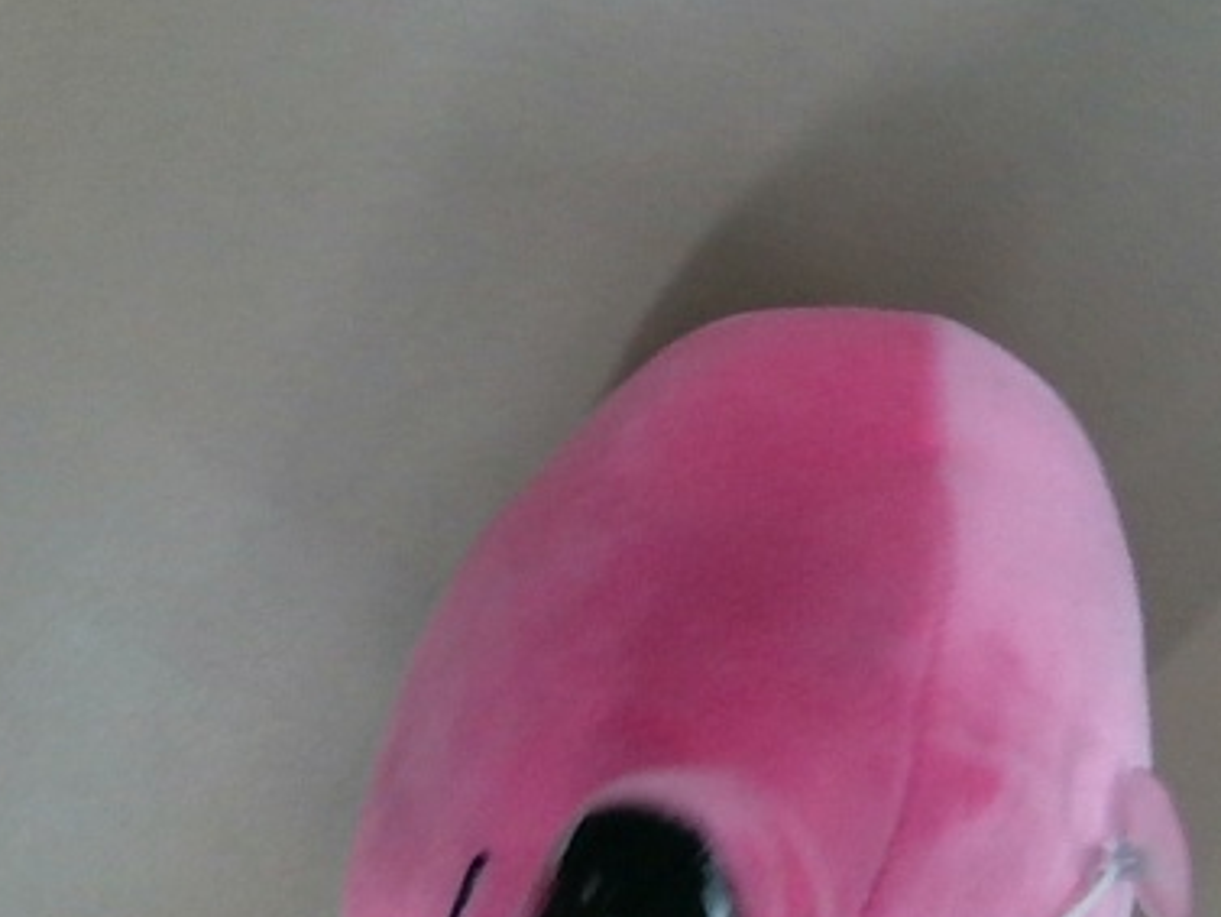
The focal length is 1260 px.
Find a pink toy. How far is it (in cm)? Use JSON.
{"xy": [778, 708], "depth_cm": 16.9}
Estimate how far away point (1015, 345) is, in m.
0.280
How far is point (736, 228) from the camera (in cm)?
26.8
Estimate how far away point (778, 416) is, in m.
0.204
